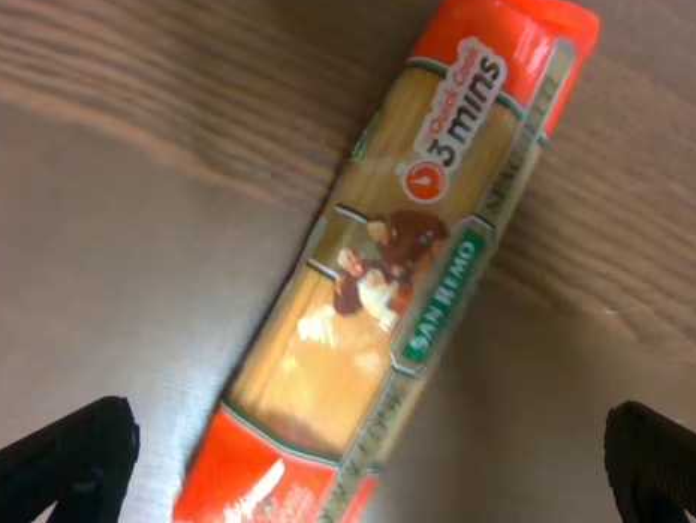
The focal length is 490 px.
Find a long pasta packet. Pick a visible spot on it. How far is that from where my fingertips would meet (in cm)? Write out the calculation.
Where the fingertips would meet: pixel (365, 426), depth ≈ 9.5 cm
Long pasta packet: pixel (318, 400), depth ≈ 22.1 cm
Forward = object depth - fingertip depth = 22.1 - 9.5 = 12.6 cm
Right of the fingertips ≈ -2.3 cm
Down from the fingertips ≈ 3.3 cm
Distance = √(forward² + right² + down²) = √(12.6² + (-2.3)² + 3.3²) = 13.2 cm
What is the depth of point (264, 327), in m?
0.229
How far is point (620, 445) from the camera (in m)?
0.090
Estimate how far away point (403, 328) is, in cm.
22.5
